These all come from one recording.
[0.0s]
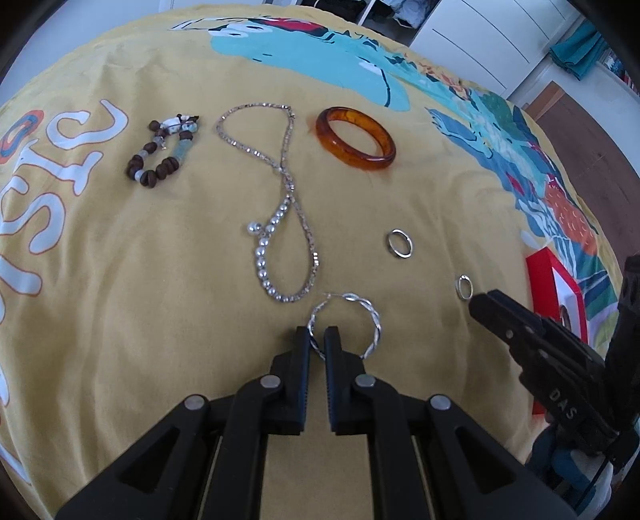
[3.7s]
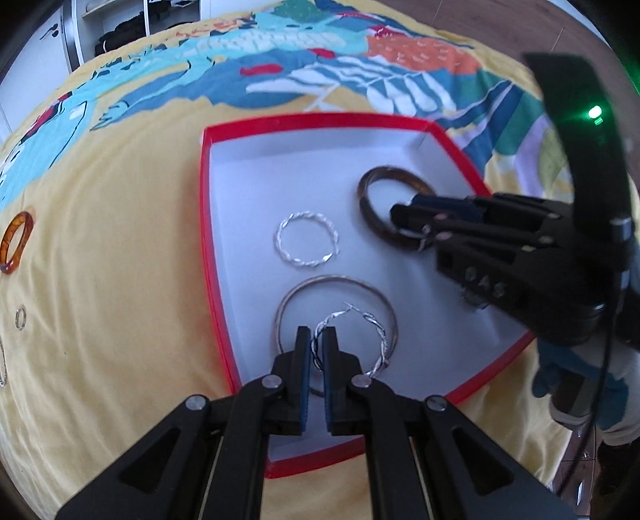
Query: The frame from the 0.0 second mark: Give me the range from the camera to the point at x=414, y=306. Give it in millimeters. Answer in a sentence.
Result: In camera coordinates, the point at x=414, y=306 has a depth of 143 mm.
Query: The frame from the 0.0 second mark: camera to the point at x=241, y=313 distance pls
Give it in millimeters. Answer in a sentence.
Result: Relative to the camera, the point at x=241, y=313 sits at a depth of 108 mm.
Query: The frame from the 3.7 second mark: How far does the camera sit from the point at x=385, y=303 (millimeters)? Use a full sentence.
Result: The distance between the camera and the point at x=385, y=303 comes out to 142 mm.
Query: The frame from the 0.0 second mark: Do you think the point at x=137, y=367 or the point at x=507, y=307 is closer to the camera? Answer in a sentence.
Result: Looking at the point at x=137, y=367 and the point at x=507, y=307, the camera sits closer to the point at x=137, y=367.
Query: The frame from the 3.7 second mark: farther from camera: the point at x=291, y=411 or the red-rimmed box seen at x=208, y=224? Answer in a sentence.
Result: For the point at x=291, y=411 versus the red-rimmed box seen at x=208, y=224, the deeper object is the red-rimmed box seen at x=208, y=224.
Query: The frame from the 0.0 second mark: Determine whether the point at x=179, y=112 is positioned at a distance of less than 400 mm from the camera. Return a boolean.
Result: True
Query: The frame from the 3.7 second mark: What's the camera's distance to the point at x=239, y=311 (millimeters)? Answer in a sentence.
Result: As far as I can tell, the point at x=239, y=311 is 129 mm from the camera.
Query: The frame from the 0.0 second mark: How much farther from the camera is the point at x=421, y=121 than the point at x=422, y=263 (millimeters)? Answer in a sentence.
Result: Measured from the camera, the point at x=421, y=121 sits behind the point at x=422, y=263 by 105 mm.
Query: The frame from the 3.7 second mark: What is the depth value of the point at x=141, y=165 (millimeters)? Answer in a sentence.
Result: The estimated depth of the point at x=141, y=165 from the camera is 157 mm.
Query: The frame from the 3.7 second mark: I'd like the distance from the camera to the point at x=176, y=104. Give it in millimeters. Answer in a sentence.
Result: The z-distance from the camera to the point at x=176, y=104 is 195 mm.
